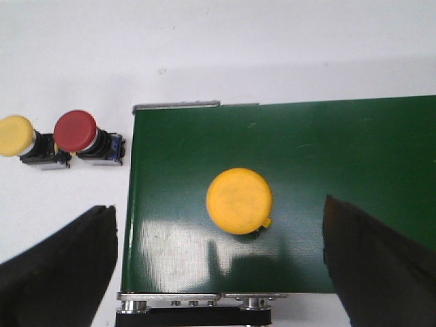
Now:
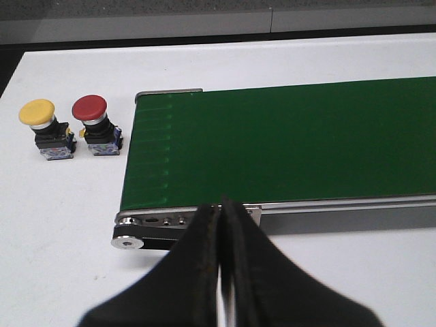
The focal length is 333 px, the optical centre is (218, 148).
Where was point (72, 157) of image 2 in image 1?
[69, 167]
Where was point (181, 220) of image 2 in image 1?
[192, 303]
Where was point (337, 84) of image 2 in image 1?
[411, 98]
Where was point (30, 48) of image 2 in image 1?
out of view
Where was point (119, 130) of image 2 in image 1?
[118, 137]
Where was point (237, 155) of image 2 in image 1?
hidden
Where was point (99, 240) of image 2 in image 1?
hidden
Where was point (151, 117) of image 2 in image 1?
[153, 148]
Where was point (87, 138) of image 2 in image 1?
[81, 157]
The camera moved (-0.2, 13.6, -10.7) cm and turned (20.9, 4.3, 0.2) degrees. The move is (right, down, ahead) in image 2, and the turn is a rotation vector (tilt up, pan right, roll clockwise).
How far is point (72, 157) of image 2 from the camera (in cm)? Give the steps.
Same point in image 1: (69, 167)
Lens distortion: small
Without the rotation = (69, 167) rotated by (-20.9, -4.3, -0.2) degrees = (22, 302)
Parallax in y = 302 − 157 = 145 px
Pixels from centre = 302 − 148 = 154 px
Depth = (focal length × move down − pixels from centre × move ahead) / parallax = (333 × 13.6 − 154 × (-10.7)) / 145 = (4528.8 − (-1647.8)) / 145 = 6176.6 / 145 = 42.6 cm
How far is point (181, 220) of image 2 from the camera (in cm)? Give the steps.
Same point in image 1: (192, 303)
Lens distortion: small
Without the rotation = (192, 303) rotated by (-20.9, -4.3, -0.2) degrees = (155, 494)
Parallax in y = 494 − 220 = 274 px
Pixels from centre = 494 − 148 = 346 px
Depth = (focal length × move down − pixels from centre × move ahead) / parallax = (333 × 13.6 − 346 × (-10.7)) / 274 = (4528.8 − (-3702.2)) / 274 = 8231 / 274 = 30.0 cm
